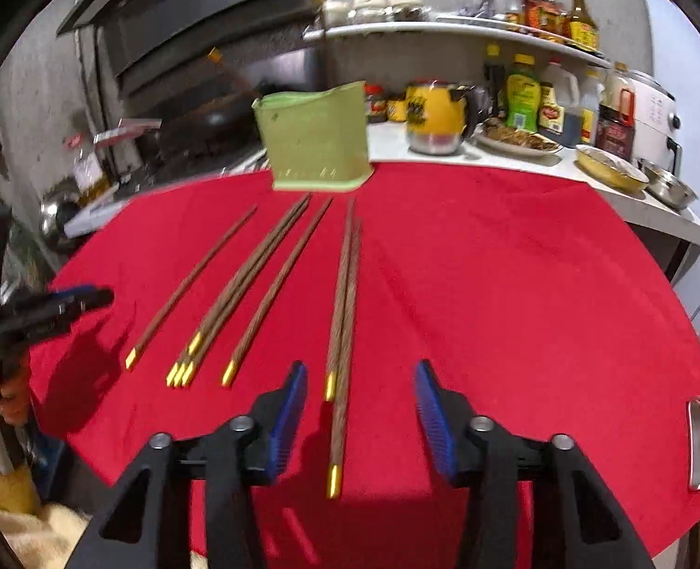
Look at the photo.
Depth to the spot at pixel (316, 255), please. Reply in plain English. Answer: About 256 millimetres from the camera.
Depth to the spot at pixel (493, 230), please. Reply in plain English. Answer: About 256 millimetres from the camera.
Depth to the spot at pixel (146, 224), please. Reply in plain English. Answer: About 404 millimetres from the camera.
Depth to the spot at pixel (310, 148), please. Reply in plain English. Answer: About 332 millimetres from the camera.
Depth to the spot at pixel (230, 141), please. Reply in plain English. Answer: About 650 millimetres from the camera.
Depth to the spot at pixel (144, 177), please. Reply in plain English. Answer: About 714 millimetres from the camera.
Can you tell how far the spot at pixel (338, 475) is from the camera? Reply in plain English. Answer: About 118 millimetres from the camera.
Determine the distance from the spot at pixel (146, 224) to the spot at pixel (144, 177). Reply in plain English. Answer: My estimate is 505 millimetres.
